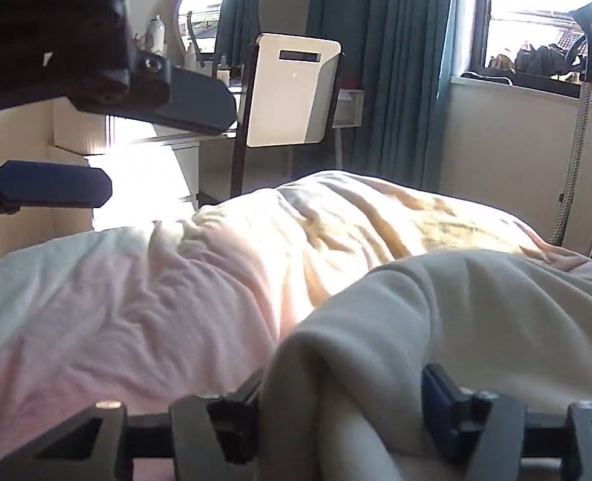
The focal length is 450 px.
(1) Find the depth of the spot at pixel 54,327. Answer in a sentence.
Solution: The z-distance from the camera to the spot at pixel 54,327 is 29.0 centimetres.
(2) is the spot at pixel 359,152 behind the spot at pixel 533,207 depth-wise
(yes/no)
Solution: Yes.
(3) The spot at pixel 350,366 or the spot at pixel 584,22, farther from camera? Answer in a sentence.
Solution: Looking at the spot at pixel 350,366 and the spot at pixel 584,22, the one further back is the spot at pixel 584,22.
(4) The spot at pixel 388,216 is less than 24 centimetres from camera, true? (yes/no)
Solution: No.
